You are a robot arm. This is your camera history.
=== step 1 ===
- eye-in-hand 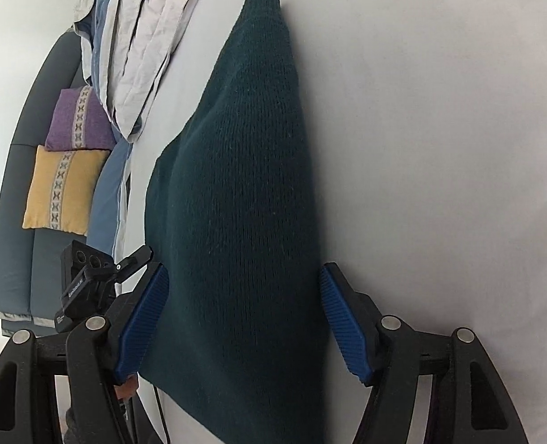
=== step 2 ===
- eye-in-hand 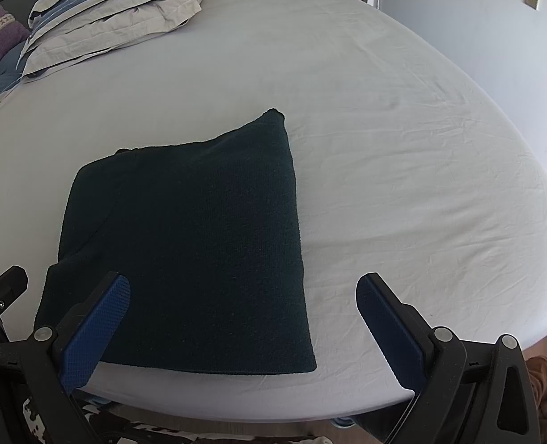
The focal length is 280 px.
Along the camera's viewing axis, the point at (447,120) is 40.7 cm out.
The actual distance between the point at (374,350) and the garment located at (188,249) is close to 19.7 cm.
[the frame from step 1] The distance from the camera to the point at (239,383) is 12.1 cm.
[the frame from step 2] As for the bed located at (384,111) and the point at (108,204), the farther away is the bed located at (384,111).
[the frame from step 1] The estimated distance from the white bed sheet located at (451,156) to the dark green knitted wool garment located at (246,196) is 9.0 cm.
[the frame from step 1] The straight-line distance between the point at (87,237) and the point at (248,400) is 135.2 cm.
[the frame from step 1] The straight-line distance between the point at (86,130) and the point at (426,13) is 160.9 cm.
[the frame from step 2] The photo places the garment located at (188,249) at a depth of 24.6 cm.
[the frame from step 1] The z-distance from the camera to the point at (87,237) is 113.9 cm.
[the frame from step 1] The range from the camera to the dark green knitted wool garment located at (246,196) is 12.5 cm.
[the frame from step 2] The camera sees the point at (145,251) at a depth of 24.3 cm.
